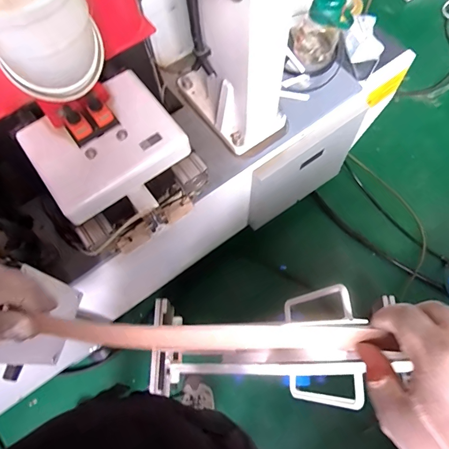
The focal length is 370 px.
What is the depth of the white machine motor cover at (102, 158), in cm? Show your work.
Edge pixels: (43, 183), (165, 109)
Physical size ~ 28.2 cm
Size in pixels = sqrt((165 - 43)**2 + (183 - 109)**2) = 143 px
Distance from the camera = focal length * physical size / size in pixels = 370 * 28.2 / 143 = 73.0 cm
